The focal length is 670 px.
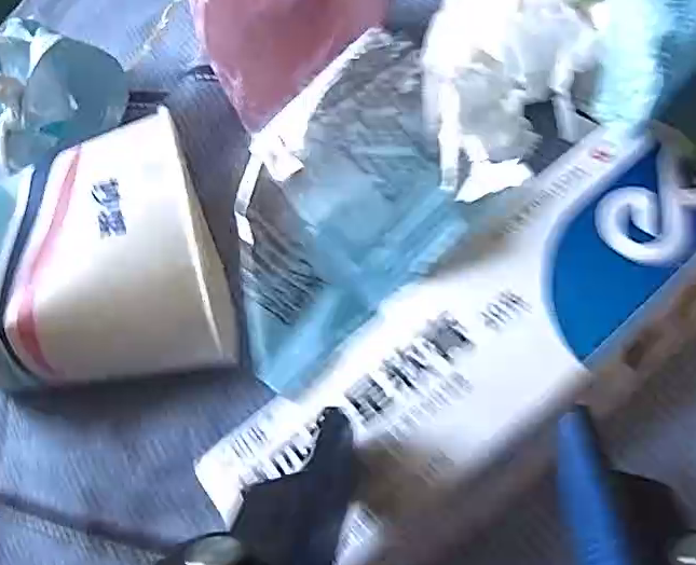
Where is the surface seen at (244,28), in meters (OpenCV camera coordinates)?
(-0.034, -0.078, 0.197)

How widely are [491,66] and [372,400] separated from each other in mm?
88

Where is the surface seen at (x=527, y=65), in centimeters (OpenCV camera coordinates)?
(4.4, -5.5, 15.6)

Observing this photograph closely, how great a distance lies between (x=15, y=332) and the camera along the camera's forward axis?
6.15 inches

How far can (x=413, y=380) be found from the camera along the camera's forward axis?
13.5 cm

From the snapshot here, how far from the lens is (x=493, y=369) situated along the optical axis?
5.16 inches

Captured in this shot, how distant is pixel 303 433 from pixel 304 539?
0.158 ft

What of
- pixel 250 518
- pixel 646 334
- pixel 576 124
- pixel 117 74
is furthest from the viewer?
pixel 117 74

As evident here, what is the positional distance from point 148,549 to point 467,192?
120 millimetres

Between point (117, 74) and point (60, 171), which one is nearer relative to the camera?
point (60, 171)

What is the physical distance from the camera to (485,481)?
0.126m

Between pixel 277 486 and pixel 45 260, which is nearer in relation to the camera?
pixel 277 486

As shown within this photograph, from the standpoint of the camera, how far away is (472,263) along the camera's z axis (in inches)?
5.67

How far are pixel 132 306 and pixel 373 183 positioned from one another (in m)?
0.067

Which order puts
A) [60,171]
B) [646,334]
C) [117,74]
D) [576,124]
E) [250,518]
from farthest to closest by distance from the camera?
[117,74], [60,171], [576,124], [646,334], [250,518]

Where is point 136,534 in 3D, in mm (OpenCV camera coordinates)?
(-57, 65, 159)

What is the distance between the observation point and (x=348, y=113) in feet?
0.522

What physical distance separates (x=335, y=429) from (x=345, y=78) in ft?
0.291

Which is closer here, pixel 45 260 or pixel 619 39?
pixel 619 39

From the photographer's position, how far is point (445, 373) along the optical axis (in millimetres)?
133

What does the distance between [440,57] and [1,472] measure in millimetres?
177

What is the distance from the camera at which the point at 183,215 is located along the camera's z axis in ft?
0.540

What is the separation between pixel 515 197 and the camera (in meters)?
0.149
